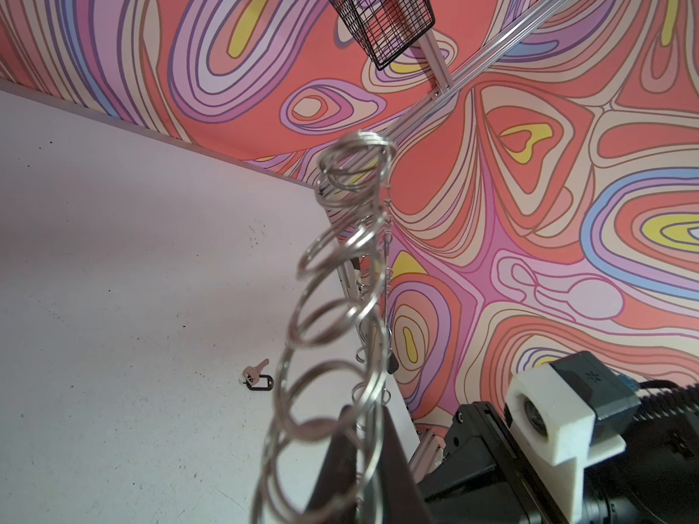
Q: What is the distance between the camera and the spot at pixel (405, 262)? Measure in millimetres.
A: 829 mm
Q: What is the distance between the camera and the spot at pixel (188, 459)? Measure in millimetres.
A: 355 mm
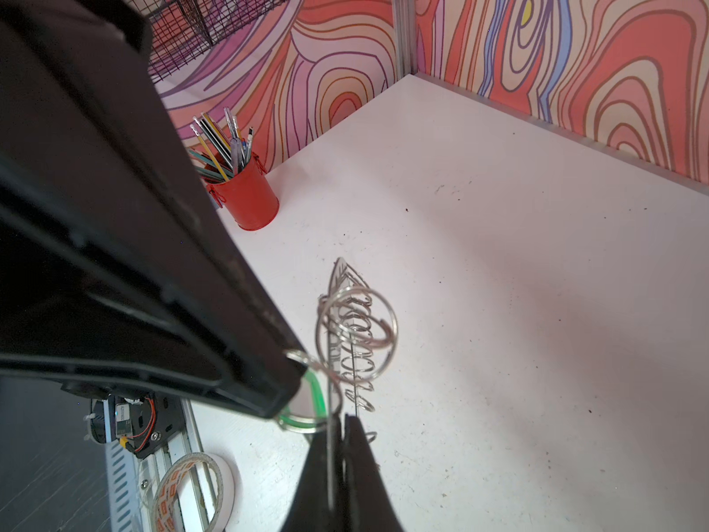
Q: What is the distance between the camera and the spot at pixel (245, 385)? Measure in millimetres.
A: 62 mm
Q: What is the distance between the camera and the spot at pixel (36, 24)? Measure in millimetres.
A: 47 mm
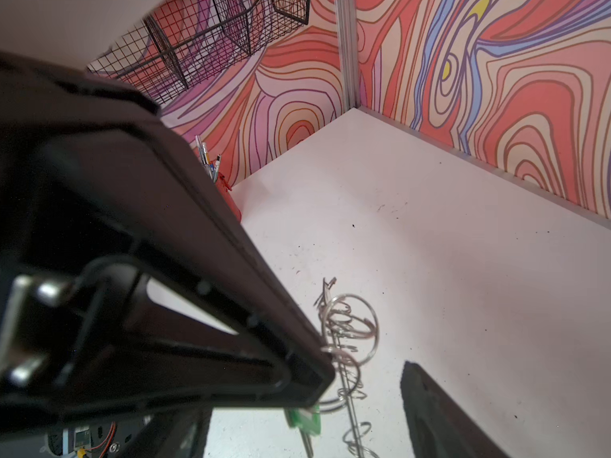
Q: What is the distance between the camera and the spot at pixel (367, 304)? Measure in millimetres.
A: 423 mm
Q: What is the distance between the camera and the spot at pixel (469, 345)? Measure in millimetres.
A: 363 mm
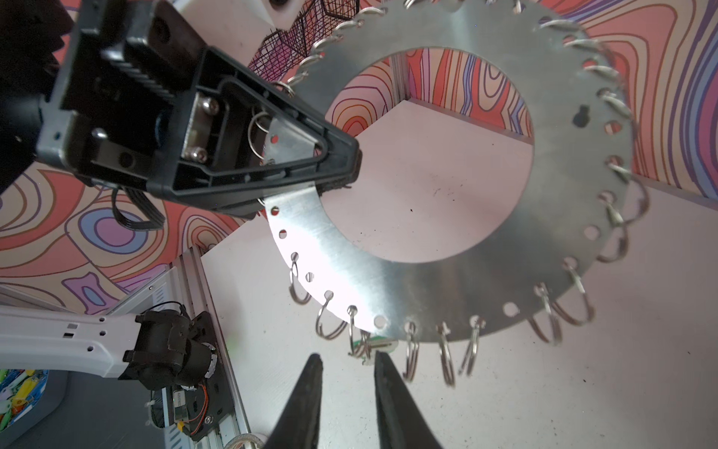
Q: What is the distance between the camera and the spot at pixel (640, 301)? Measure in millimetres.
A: 325 mm
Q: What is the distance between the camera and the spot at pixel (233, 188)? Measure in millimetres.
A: 108 mm
